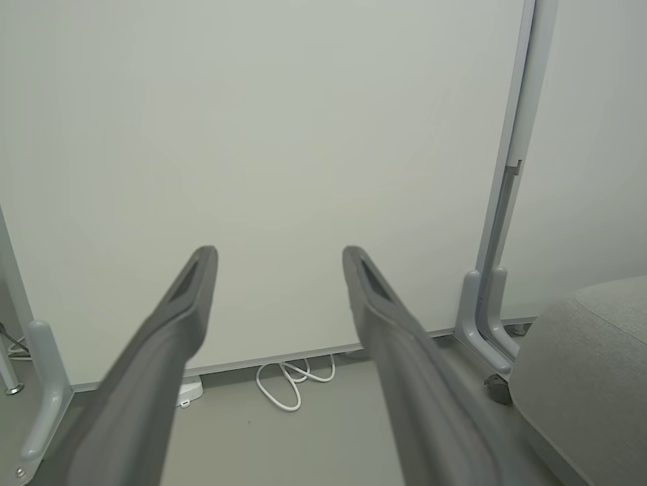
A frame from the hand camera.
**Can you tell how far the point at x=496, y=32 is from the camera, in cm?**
Around 63.5 centimeters

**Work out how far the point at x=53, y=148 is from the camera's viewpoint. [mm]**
Around 489 millimeters

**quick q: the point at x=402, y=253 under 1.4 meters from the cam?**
Yes

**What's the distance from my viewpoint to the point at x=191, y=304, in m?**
Around 0.080 meters

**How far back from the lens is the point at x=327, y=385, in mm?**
Around 801 millimeters

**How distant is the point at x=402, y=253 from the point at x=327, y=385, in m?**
Around 0.363 meters

